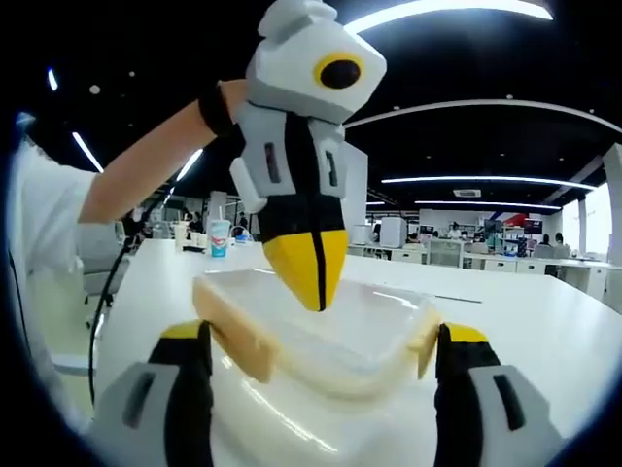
The depth at the cup located at (221, 236) is 79 centimetres.
Going straight from the yellow latches located at (233, 336) to the spot at pixel (321, 235) covers 7 centimetres.
The segment joining the cup located at (221, 236) and the spot at pixel (375, 205) has a length of 508 centimetres.
The Euclidean distance from the spot at pixel (289, 217) to the spot at pixel (190, 184) measures 609 centimetres.
